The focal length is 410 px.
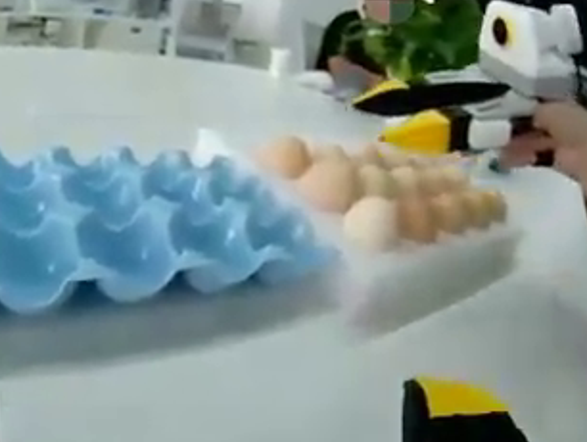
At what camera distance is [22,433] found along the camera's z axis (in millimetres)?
110

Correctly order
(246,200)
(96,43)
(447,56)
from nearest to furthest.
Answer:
(246,200), (447,56), (96,43)

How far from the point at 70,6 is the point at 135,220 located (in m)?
3.21

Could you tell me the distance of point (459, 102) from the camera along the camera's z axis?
310 millimetres

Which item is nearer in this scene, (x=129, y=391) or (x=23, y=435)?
(x=23, y=435)

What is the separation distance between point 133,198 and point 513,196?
0.67 m

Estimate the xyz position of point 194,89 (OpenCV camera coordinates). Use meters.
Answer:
(-0.171, -0.235, 0.687)

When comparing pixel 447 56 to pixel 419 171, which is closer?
pixel 419 171

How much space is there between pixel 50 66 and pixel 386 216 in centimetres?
67.0

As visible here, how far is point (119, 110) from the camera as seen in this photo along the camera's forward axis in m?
0.47

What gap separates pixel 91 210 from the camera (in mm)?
181

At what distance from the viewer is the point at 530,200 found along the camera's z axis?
2.265 ft

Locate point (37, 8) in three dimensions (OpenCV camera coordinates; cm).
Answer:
(-180.3, -158.4, 226.4)

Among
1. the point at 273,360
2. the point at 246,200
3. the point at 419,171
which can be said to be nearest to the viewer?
the point at 273,360

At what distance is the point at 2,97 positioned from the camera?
41.1cm

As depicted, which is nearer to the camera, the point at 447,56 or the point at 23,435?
the point at 23,435

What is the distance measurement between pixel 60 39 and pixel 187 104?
2.96 meters

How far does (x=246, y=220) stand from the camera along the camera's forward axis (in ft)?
0.77

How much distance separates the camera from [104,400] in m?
0.14

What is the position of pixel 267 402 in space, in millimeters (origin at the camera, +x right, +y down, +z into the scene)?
(-8, 80, 168)

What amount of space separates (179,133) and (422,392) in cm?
41.4

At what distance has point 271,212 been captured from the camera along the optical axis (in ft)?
0.85

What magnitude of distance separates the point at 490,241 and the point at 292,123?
1.287ft
